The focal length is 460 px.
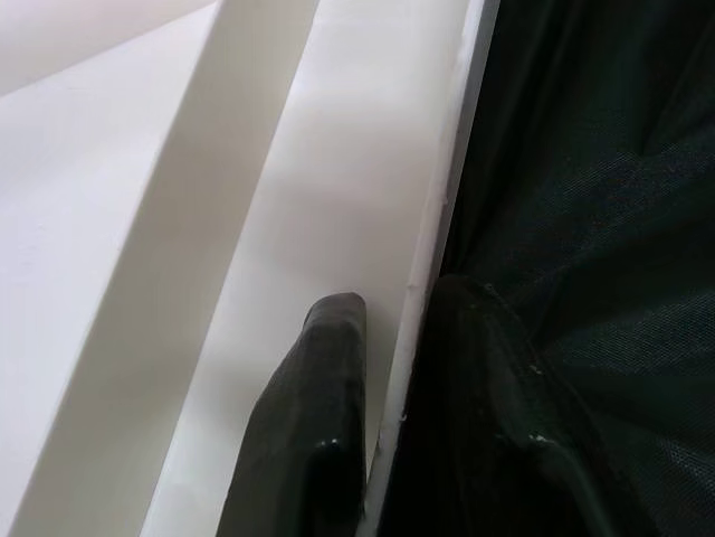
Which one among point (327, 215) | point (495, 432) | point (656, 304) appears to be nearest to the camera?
point (495, 432)

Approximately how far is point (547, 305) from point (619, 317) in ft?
0.044

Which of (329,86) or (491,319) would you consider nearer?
(491,319)

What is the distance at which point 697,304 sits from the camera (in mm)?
88

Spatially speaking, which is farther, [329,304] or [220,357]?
[220,357]

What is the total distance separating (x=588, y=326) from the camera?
3.66 inches

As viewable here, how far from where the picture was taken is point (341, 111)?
0.450 feet

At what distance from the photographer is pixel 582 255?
0.097 metres

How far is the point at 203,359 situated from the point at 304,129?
0.073 m

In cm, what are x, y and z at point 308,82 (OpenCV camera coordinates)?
(-1.7, -5.7, 14.3)

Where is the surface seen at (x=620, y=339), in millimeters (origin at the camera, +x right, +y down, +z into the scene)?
(51, 14, 90)

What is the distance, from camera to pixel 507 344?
0.067m

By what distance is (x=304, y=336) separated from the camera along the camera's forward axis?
0.237 ft

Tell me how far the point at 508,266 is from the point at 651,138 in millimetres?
41

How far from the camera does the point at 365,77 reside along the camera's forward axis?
13.8 centimetres

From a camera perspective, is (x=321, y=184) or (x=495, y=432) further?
(x=321, y=184)

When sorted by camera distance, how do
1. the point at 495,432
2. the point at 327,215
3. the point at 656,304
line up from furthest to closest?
the point at 327,215 → the point at 656,304 → the point at 495,432

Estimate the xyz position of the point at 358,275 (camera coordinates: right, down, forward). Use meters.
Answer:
(-0.001, 0.002, 0.115)

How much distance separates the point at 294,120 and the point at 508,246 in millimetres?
78

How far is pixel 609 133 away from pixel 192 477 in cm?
12.6

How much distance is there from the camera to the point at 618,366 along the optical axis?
0.089 metres

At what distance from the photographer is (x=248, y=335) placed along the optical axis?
0.404 ft
